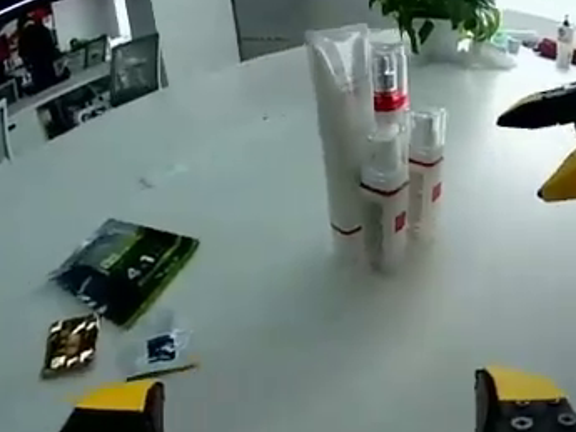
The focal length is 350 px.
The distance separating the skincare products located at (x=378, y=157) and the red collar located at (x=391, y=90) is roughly 7.0 centimeters.
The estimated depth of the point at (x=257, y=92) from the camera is 76.0 centimeters.
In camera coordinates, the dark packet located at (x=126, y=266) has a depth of 33.2 centimeters.
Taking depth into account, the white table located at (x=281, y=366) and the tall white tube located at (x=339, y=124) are 16.8 centimeters apart.
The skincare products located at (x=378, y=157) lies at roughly 22.5 centimeters from the camera.
